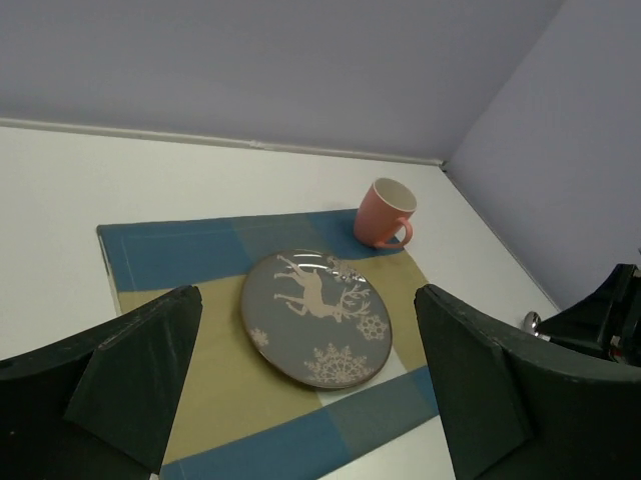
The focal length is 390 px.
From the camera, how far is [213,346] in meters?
0.44

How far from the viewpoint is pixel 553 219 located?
0.83m

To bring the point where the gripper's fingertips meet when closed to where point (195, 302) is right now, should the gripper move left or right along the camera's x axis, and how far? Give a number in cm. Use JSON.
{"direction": "left", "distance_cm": 4.2}

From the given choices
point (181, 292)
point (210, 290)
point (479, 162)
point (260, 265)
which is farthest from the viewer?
point (479, 162)

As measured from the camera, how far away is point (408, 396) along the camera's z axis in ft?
1.63

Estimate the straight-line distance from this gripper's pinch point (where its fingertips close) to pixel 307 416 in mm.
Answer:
329

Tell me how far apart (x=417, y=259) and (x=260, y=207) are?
291 millimetres

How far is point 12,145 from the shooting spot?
0.53m

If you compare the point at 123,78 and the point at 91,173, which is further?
the point at 123,78

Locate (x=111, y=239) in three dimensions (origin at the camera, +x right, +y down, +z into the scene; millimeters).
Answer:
(-265, -8, 487)

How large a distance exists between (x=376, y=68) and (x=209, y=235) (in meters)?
0.47

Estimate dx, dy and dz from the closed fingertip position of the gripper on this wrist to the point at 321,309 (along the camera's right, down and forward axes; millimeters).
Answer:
(3, 71, 384)

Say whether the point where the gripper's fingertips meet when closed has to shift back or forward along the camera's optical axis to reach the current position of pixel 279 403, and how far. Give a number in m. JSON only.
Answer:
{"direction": "forward", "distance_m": 0.278}

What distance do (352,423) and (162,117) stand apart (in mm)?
569

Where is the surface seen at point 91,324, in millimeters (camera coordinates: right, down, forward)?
(-243, 83, 407)

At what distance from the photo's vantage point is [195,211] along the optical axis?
57.7 centimetres

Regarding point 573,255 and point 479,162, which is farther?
point 479,162

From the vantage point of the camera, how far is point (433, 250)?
74.0cm

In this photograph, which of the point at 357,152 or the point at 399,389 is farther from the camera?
the point at 357,152

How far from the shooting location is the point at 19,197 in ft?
1.57

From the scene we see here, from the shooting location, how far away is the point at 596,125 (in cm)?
75.5

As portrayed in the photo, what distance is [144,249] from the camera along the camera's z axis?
49.5 cm

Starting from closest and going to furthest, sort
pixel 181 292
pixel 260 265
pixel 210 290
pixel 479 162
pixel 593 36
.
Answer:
pixel 181 292 → pixel 210 290 → pixel 260 265 → pixel 593 36 → pixel 479 162

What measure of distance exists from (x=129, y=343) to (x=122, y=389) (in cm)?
1.1

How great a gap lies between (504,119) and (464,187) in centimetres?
18.9

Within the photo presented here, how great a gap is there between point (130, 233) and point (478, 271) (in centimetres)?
60.4

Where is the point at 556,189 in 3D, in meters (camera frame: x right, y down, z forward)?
(0.494, -0.119, 0.824)
